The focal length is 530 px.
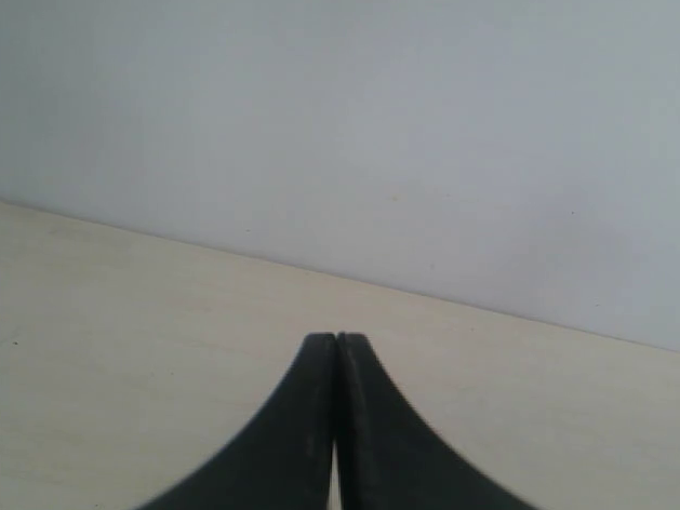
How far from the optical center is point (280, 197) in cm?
64.6

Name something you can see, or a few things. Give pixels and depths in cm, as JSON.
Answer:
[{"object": "table", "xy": [123, 320], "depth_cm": 49.5}]

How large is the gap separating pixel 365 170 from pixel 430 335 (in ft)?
0.69

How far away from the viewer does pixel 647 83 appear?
1.965 ft

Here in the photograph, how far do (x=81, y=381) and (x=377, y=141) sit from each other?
0.39 m

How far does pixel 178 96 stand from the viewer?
58.2 centimetres

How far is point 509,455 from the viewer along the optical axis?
47.8cm

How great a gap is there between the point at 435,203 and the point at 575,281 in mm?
232

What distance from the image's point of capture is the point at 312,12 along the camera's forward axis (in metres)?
0.54

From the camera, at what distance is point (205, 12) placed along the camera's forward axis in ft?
1.77

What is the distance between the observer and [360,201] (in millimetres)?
654

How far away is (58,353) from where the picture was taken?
1.424 feet

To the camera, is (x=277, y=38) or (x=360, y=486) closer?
(x=360, y=486)

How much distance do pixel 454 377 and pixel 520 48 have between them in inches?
14.18

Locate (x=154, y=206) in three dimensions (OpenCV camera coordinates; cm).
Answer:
(-22.6, -5.9, 64.6)

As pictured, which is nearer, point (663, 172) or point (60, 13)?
point (60, 13)

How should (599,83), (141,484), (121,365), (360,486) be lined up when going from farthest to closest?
(599,83), (121,365), (141,484), (360,486)

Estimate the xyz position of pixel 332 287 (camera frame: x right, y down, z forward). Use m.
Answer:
(-0.010, 0.041, 0.669)
